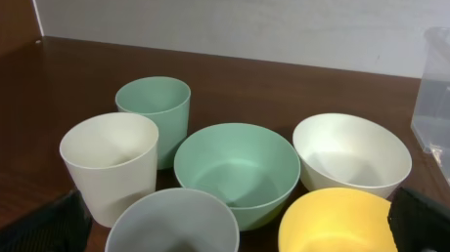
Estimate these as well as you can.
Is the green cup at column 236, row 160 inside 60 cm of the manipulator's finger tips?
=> Yep.
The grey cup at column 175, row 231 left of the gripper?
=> Yep.
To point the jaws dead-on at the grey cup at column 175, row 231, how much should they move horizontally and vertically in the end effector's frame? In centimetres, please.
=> 4.8 cm left; 11.6 cm down.
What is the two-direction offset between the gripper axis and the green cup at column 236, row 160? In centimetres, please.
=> 0.7 cm left; 15.8 cm down.
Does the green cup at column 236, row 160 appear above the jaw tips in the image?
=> Yep.
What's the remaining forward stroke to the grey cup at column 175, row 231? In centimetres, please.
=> 9.0 cm.
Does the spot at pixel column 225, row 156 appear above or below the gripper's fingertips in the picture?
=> Above.
